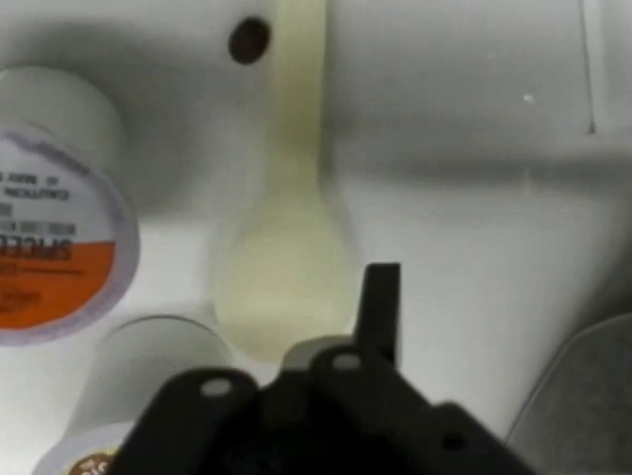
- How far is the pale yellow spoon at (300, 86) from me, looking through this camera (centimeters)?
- The depth is 19.0 cm.
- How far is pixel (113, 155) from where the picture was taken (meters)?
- Close to 0.177 m.
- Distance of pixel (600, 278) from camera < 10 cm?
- No
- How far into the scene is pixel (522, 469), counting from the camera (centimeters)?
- The camera is 8.9 cm from pixel (522, 469).
